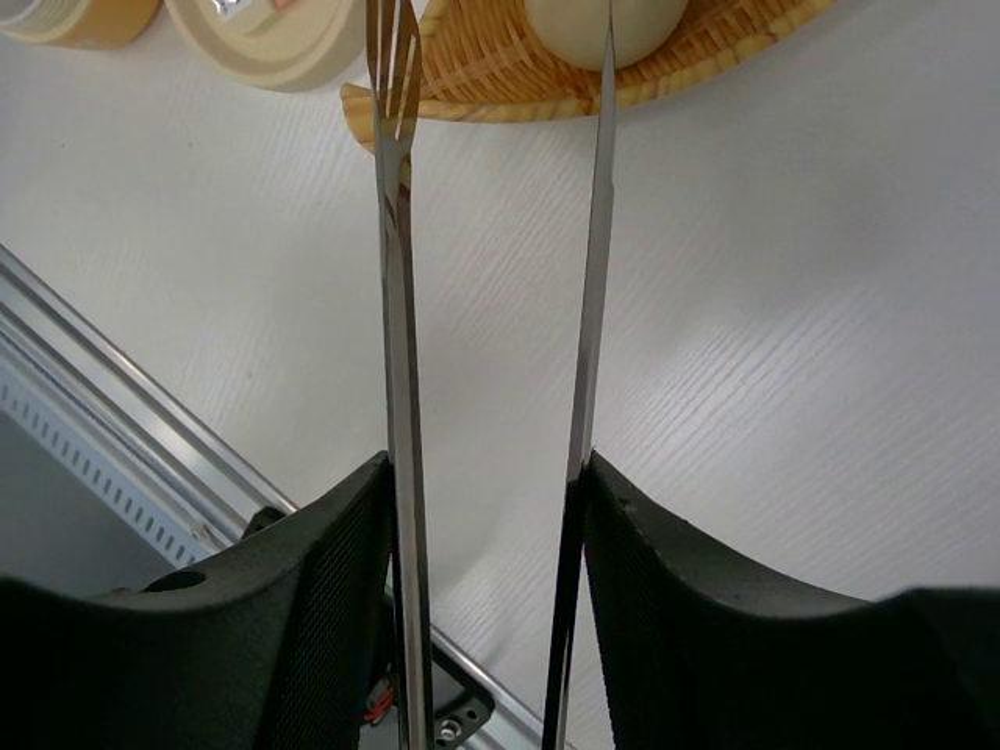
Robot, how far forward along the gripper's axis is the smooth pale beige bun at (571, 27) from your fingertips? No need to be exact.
Still 15 centimetres.
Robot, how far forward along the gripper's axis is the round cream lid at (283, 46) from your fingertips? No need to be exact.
Still 22 centimetres.
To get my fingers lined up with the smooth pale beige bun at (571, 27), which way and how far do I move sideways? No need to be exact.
Should be 3 centimetres right.
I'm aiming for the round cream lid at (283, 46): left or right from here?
Should be left.
